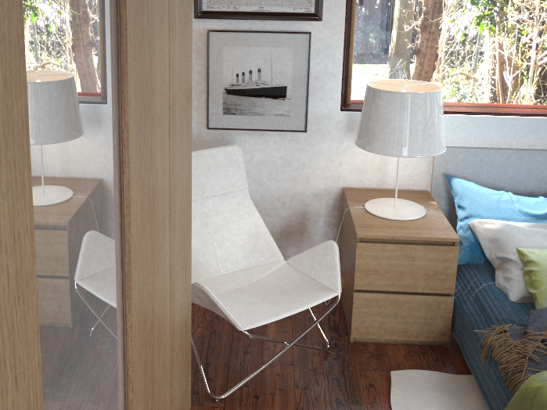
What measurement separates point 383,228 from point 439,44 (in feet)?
3.45

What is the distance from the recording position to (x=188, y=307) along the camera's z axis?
83.2 inches

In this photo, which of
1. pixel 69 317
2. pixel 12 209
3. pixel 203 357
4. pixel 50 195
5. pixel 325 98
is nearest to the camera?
pixel 12 209

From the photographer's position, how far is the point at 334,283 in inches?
114

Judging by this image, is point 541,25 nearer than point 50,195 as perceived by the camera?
No

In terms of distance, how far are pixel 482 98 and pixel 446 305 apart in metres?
1.12

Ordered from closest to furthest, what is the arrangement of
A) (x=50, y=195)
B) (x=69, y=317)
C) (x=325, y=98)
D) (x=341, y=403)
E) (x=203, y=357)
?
(x=50, y=195) → (x=69, y=317) → (x=341, y=403) → (x=203, y=357) → (x=325, y=98)

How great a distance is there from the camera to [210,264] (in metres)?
3.05

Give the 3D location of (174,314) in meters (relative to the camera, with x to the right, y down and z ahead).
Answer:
(-0.25, 0.27, 1.77)

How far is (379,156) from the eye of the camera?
11.5ft

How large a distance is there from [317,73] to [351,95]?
272 mm

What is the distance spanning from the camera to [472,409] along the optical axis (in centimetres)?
272

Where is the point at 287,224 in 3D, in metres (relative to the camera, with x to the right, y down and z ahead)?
(0.07, 0.10, 3.63)

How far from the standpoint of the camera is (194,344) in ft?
9.07

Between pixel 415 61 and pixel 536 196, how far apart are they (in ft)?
2.86

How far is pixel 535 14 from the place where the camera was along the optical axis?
338 centimetres

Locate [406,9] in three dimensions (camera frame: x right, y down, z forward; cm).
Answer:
(67, -98, 337)

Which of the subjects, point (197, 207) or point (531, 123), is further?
point (531, 123)

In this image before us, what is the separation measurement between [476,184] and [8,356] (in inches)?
119

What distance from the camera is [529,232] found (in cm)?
307

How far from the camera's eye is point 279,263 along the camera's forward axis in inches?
124

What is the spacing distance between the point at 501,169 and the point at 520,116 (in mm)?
279

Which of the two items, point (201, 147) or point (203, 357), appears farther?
point (201, 147)
